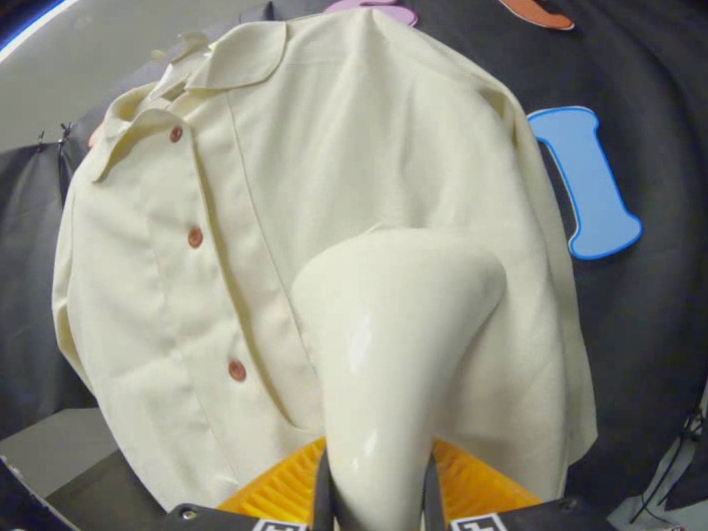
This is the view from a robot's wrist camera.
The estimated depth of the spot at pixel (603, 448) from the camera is 37 centimetres.
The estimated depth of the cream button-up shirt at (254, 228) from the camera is 17 centimetres.
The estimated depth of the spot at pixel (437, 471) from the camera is 9 centimetres.
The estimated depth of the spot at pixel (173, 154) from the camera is 19 centimetres.
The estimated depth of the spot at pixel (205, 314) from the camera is 18 centimetres.
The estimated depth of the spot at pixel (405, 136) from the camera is 18 centimetres.
